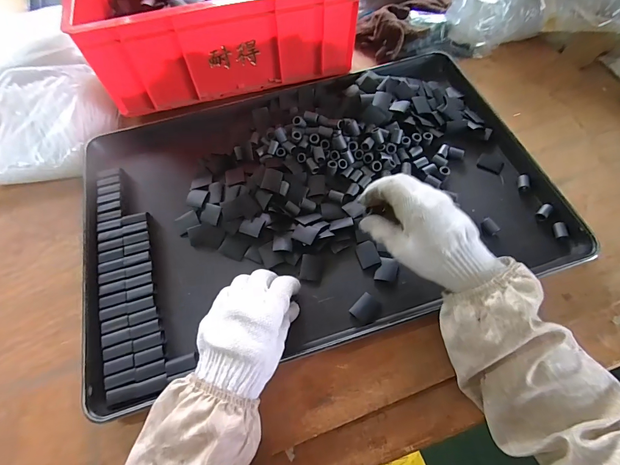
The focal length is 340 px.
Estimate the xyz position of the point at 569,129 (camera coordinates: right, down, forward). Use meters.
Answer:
(0.392, -0.155, 0.510)

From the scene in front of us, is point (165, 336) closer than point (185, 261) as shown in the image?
Yes

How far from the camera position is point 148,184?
484mm

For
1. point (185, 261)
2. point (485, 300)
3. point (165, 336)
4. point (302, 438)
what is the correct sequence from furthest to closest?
point (185, 261), point (165, 336), point (302, 438), point (485, 300)

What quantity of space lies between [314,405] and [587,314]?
1.073 feet

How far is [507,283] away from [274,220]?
0.27m

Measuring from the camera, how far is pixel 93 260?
419 millimetres

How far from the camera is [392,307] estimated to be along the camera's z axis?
0.40 metres

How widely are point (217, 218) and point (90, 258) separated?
0.16m

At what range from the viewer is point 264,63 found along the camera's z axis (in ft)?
1.74

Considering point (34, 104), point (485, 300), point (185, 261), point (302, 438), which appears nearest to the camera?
point (485, 300)

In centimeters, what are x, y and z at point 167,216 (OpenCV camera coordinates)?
(-19.5, -2.2, 46.2)

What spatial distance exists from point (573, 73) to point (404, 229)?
0.52 meters

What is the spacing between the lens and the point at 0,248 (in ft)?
1.49

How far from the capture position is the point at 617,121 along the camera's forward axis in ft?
1.73

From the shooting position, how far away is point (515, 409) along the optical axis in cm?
31.0

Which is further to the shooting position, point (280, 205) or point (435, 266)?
point (280, 205)

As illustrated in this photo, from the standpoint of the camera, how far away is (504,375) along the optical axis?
1.029ft

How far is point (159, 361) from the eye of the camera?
367mm

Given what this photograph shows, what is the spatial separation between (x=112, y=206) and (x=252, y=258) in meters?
0.21

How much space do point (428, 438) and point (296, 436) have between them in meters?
0.14

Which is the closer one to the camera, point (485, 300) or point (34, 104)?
point (485, 300)

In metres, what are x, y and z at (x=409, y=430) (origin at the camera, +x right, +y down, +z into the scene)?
(0.103, 0.205, 0.351)
